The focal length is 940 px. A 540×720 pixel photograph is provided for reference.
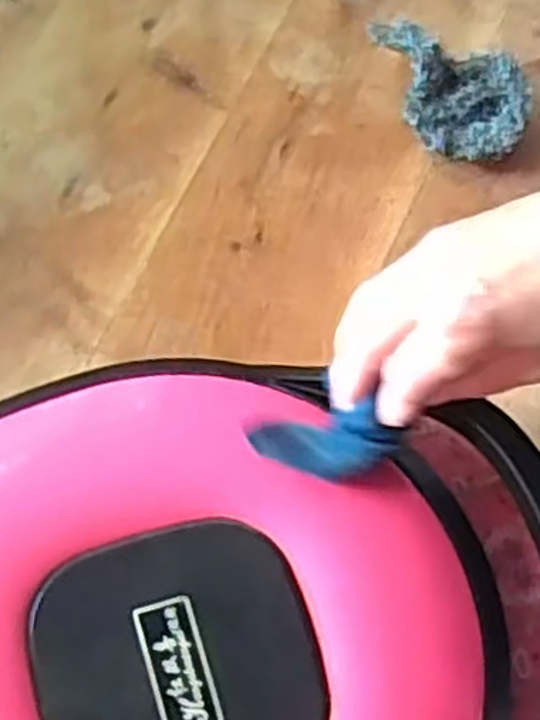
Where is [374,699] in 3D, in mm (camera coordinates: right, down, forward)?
(53, 172, 459)

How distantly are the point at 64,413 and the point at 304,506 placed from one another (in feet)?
0.437

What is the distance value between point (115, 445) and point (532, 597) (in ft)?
0.825

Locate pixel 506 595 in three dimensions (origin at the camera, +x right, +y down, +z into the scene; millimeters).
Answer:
(135, 135, 524)

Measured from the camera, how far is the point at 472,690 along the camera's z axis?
0.471 metres

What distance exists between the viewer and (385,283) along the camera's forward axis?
46.7 centimetres

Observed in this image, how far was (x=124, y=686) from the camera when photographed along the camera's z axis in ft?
1.445

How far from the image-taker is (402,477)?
1.612ft

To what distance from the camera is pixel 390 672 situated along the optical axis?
46.5 cm

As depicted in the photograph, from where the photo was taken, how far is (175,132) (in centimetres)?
69.8

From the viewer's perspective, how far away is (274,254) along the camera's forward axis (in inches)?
26.10

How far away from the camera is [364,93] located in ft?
2.373

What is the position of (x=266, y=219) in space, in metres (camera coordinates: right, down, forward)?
(-0.003, -0.097, 0.676)

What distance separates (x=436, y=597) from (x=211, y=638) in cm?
12.0

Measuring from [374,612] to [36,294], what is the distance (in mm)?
330

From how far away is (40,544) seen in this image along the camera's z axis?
461 millimetres

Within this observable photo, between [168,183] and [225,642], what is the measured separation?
1.155 ft

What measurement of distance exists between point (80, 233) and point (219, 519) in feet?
0.919
